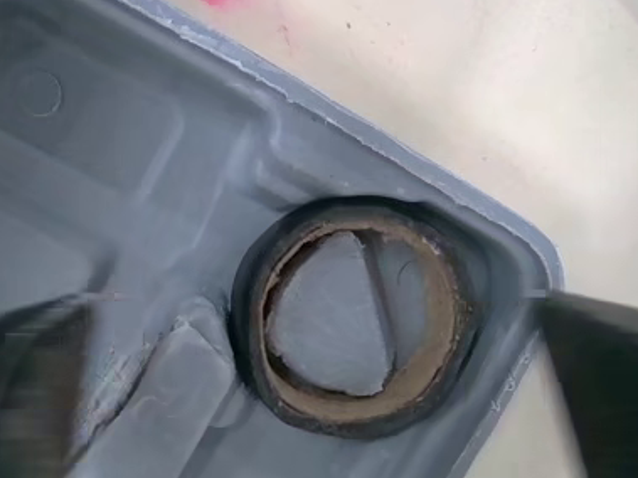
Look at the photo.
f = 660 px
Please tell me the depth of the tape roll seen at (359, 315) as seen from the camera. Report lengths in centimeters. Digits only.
11.7

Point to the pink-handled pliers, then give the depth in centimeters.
pink-handled pliers not visible

